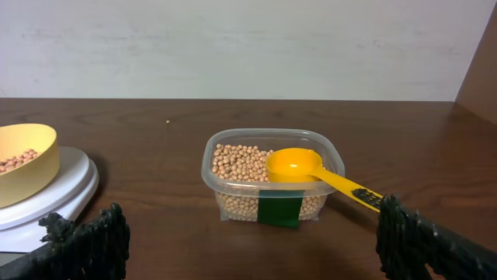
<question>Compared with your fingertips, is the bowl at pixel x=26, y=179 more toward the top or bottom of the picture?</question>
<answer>top</answer>
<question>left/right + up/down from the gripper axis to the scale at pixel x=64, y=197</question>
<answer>20.7 centimetres left / 10.7 centimetres down</answer>
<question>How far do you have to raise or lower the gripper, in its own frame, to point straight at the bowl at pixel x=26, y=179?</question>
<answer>7.5 centimetres down</answer>
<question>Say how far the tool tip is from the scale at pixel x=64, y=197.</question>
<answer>28.2 centimetres</answer>
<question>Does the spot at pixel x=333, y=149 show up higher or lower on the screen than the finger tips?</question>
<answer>higher</answer>
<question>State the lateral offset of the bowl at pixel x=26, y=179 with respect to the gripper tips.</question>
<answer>22.9 centimetres left</answer>
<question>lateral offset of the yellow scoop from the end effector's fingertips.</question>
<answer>5.5 centimetres right</answer>
